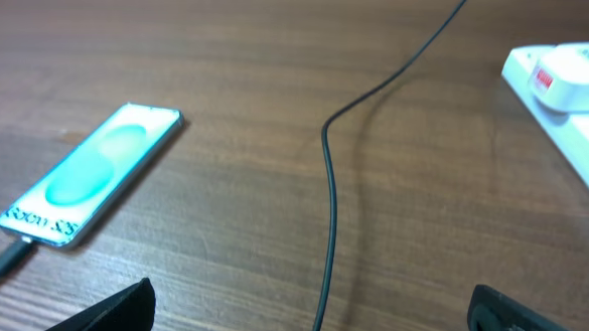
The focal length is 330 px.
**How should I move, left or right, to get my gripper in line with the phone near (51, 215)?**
left

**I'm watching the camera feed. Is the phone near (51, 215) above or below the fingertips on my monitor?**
above

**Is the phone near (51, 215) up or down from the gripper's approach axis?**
down

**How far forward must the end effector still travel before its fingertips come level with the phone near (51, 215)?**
around 12.0 cm

